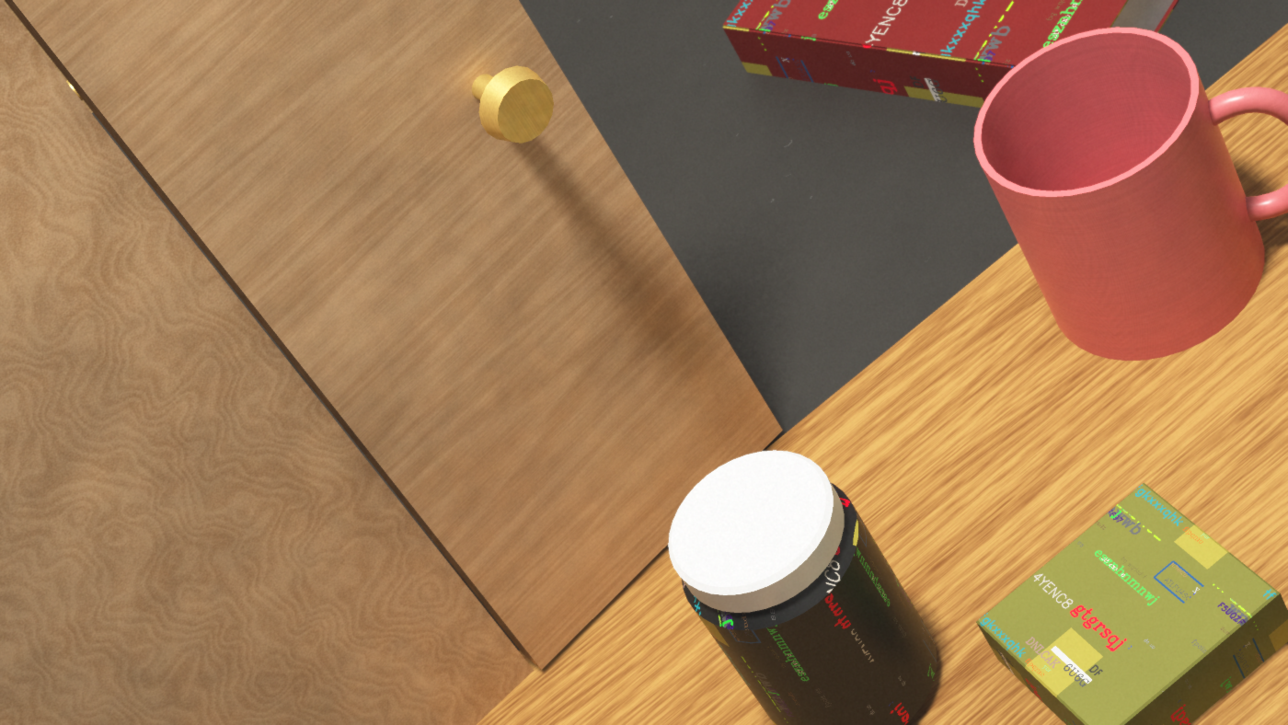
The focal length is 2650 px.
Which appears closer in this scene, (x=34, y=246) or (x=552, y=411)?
(x=34, y=246)

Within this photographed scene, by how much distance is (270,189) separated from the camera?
925 millimetres

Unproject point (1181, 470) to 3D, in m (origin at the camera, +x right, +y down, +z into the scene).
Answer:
(0.208, 0.042, 1.026)

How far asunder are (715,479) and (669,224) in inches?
11.78

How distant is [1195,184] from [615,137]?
371 mm

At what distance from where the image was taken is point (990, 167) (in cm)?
103.2

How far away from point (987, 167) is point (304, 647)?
0.324 metres

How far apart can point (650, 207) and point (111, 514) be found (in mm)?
391

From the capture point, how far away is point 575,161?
39.43 inches

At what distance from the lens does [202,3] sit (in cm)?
88.1

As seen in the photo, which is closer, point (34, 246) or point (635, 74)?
point (34, 246)

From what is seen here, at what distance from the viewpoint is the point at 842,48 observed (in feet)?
4.050

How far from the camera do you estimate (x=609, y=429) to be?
3.496ft

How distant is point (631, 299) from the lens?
1046mm

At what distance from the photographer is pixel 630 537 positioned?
3.597ft

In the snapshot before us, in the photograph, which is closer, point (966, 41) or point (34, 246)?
point (34, 246)

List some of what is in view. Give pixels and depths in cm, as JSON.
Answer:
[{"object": "jar", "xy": [800, 595], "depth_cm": 94.0}]

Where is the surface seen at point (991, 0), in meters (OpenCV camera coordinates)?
(0.158, -0.165, 1.206)
